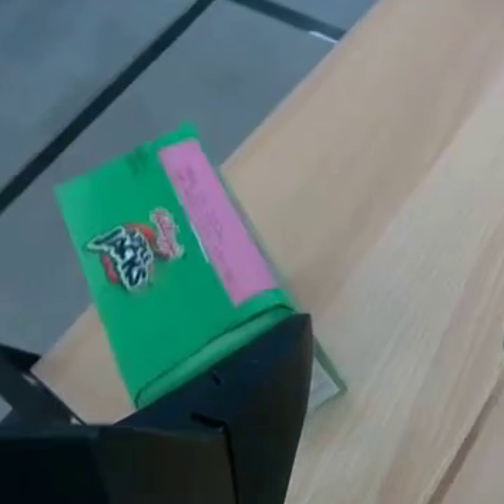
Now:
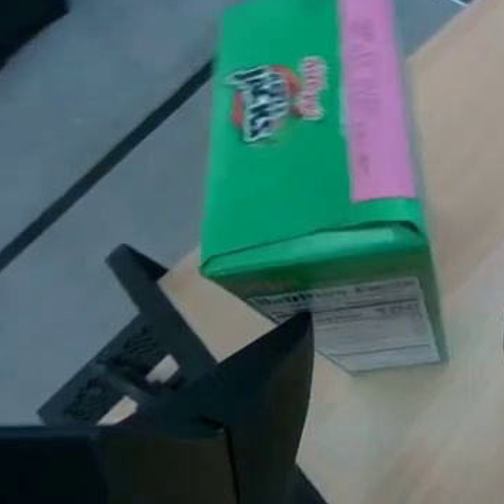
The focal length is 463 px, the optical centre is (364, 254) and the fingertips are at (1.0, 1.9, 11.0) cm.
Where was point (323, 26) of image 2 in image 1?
[156, 180]
